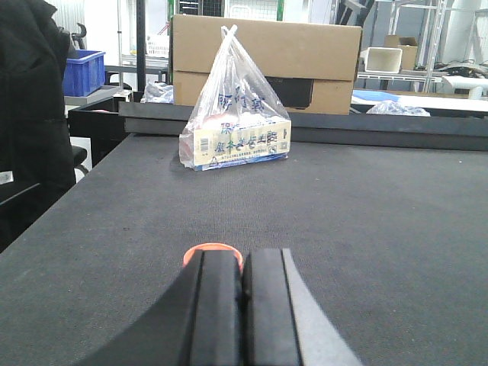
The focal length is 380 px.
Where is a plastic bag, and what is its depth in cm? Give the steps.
Pixel: (235, 123)
Opposite edges: (220, 45), (239, 165)
Size in the image = √((239 − 220)² + (165 − 45)²) = 121 px
Physical size ≈ 23.7 cm
Distance from the camera = focal length × physical size / size in the image = 380 × 23.7 / 121 = 74.4 cm
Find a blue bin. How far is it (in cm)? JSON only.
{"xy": [82, 74], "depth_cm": 139.2}
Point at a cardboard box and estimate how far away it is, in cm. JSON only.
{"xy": [267, 46], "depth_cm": 88.4}
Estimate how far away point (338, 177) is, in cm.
70.6
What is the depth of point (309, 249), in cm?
44.8
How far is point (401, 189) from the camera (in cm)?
66.7
